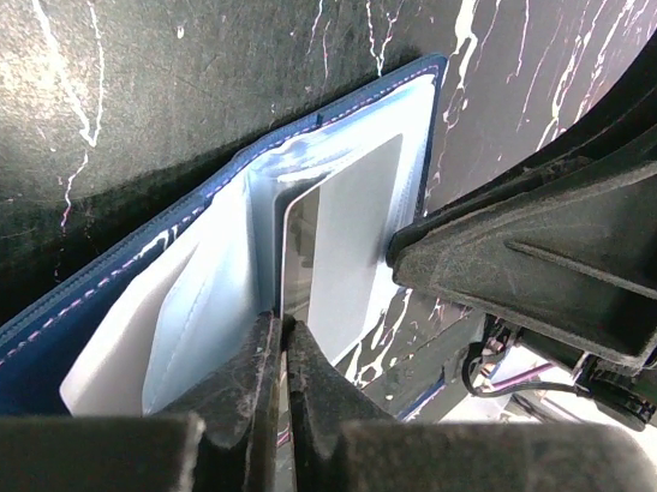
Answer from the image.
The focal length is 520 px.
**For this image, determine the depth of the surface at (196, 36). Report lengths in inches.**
4.0 inches.

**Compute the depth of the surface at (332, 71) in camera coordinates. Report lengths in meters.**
0.136 meters.

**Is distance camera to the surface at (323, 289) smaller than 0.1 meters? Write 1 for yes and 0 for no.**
0

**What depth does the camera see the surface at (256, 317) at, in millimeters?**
143 millimeters.

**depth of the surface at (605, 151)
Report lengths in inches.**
6.9 inches.

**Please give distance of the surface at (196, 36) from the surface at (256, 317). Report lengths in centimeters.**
7.5 centimeters.

